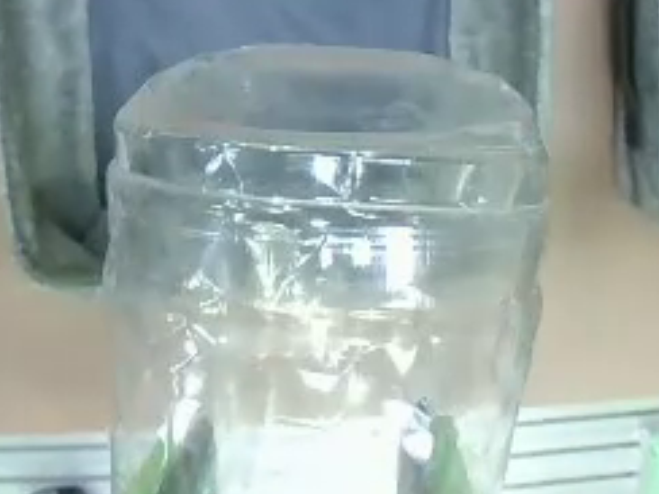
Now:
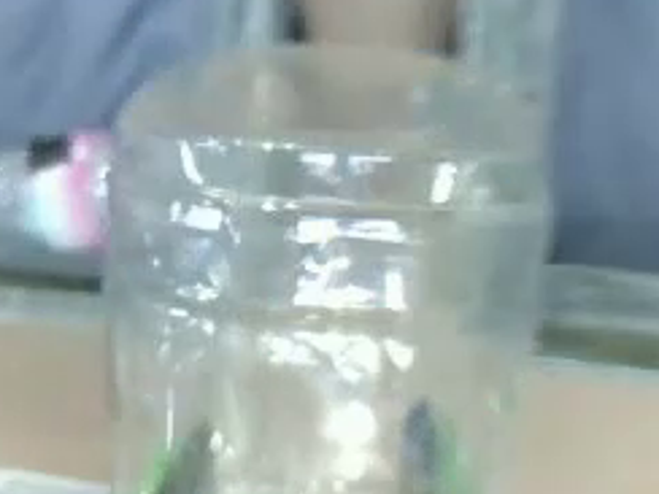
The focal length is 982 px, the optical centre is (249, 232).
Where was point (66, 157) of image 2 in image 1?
out of view
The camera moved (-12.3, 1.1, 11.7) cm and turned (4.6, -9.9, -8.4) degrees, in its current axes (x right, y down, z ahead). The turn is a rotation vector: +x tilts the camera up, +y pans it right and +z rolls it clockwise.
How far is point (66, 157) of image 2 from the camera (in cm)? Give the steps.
In image 1: out of view, so can't triangulate
Estimated depth ≈ 45.2 cm
